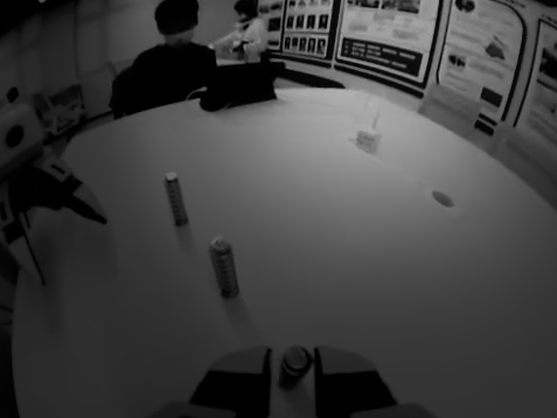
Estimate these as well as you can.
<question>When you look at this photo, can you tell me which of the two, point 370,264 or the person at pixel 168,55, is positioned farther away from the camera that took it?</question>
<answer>the person at pixel 168,55</answer>
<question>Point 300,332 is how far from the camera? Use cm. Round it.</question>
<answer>16 centimetres</answer>
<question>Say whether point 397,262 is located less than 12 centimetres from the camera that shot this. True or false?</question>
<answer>false</answer>
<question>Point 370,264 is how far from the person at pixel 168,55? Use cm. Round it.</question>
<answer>116 centimetres</answer>
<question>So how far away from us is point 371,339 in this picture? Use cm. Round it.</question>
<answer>16 centimetres</answer>
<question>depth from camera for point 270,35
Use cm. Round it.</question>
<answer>323 centimetres</answer>
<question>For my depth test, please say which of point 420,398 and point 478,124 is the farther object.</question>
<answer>point 478,124</answer>
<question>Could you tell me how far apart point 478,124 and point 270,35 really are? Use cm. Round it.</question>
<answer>328 centimetres</answer>
